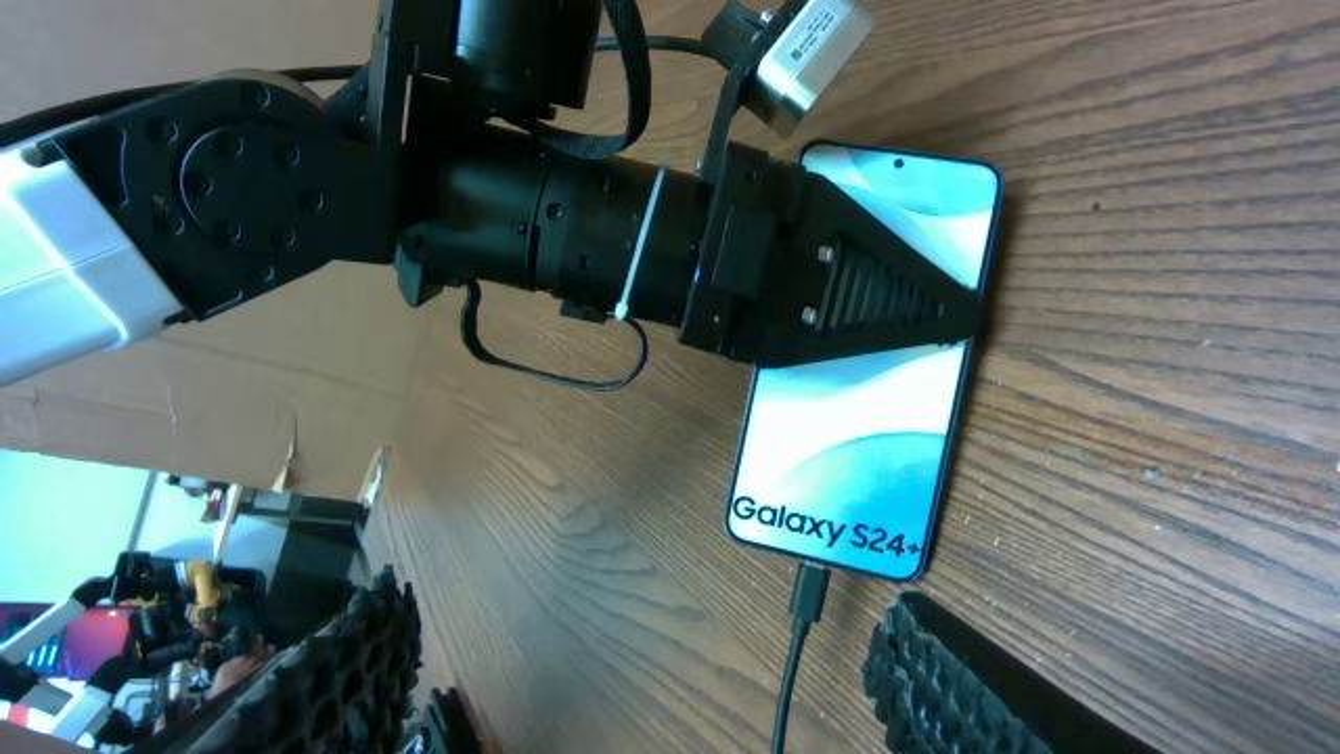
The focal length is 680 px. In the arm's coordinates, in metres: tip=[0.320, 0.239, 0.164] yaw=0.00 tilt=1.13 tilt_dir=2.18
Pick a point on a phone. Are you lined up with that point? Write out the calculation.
Phone: at (849, 432)
Spot straight below the gripper: (1127, 648)
Gap right in the image ≈ -0.069 m
Gap up in the image ≈ 0.077 m
Image right, in the arm's axes = (cos(yaw), sin(yaw)) = (cos(0.00), sin(0.00)) = (1.000, 0.000)
Image up, in the arm's axes = (-sin(yaw), cos(yaw)) = (0.000, 1.000)
Move = gap right * image right + gap up * image up = -0.069 * (1.000, 0.000) + 0.077 * (0.000, 1.000) = (-0.069, 0.077) m
Goal = tip + move = (0.320, 0.239) + (-0.069, 0.077) = (0.251, 0.316) m
Distance to move = sqrt((-0.069)^2 + 0.077^2) = 0.103 m
Lined up (within 0.02 m)? 0.103 >= 0.02, so no
